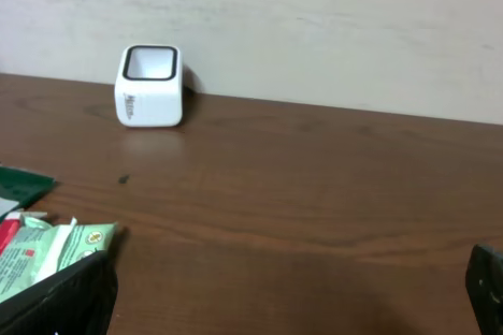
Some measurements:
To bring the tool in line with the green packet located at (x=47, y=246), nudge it left.
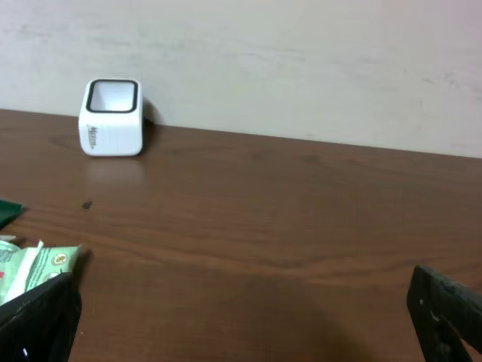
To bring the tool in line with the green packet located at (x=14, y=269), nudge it left.
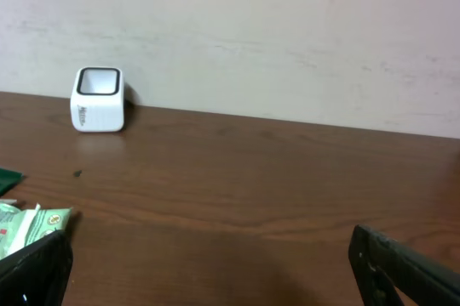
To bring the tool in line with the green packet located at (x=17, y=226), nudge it left.
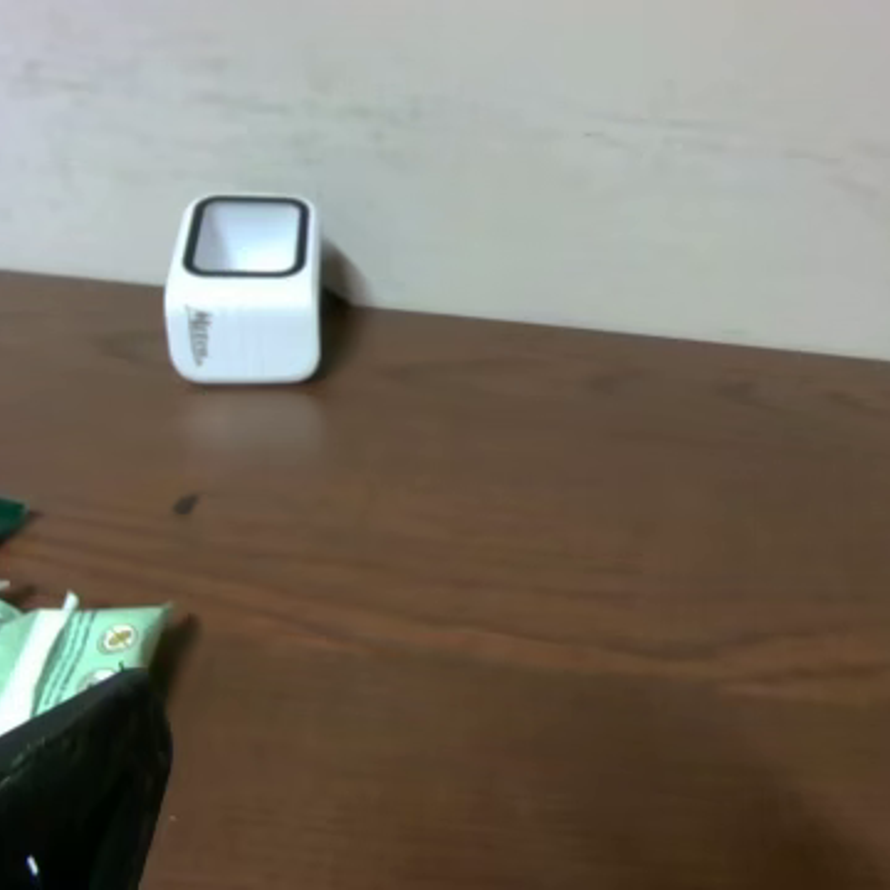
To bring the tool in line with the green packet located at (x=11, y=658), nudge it left.
